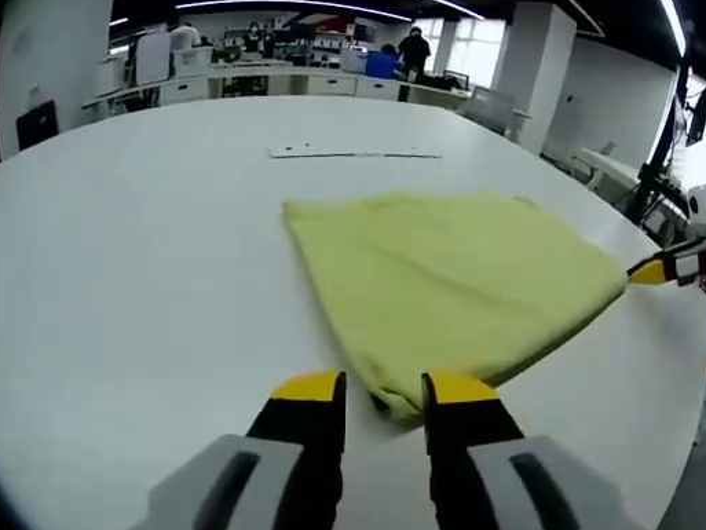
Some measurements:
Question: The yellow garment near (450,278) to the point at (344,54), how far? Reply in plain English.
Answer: 300.5 cm or so.

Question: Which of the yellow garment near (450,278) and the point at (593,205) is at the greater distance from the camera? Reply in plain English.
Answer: The point at (593,205), by depth.

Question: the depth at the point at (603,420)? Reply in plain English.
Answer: Estimated at 12.5 cm.

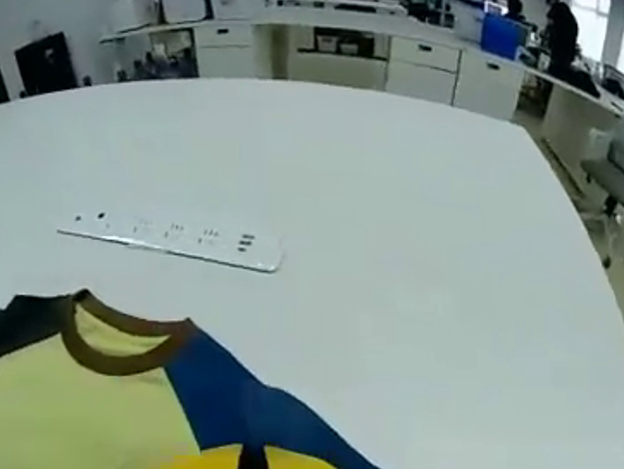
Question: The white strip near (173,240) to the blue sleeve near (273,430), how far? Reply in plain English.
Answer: 23.8 cm or so.

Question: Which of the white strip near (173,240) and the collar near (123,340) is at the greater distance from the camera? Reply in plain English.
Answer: The white strip, by depth.

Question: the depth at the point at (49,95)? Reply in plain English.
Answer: Estimated at 88.3 cm.

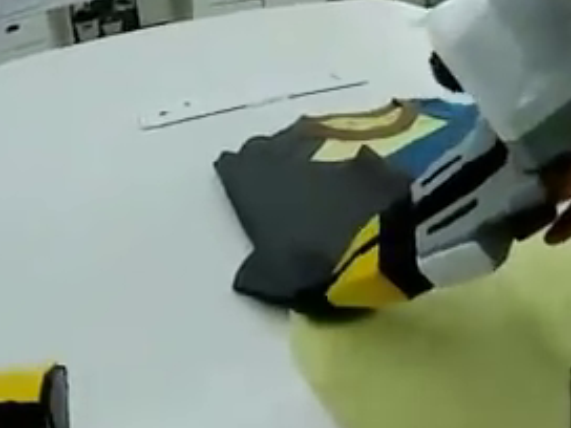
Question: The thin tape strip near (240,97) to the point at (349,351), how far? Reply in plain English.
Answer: 38.3 cm or so.

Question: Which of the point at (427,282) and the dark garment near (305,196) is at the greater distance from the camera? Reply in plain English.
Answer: The dark garment near (305,196), by depth.

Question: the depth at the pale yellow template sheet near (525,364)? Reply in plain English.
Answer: Estimated at 20.6 cm.

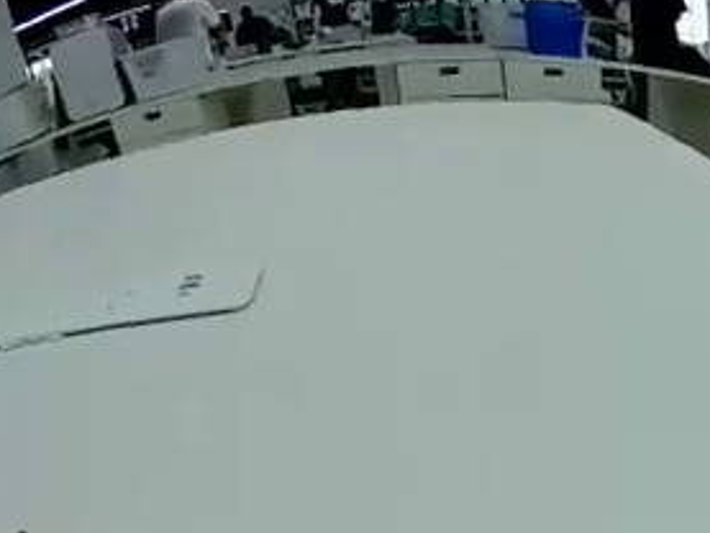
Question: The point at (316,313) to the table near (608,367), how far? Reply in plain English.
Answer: 14.4 cm or so.

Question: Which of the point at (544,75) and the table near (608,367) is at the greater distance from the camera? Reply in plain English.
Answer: The point at (544,75), by depth.

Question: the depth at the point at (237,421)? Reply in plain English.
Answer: Estimated at 20.6 cm.

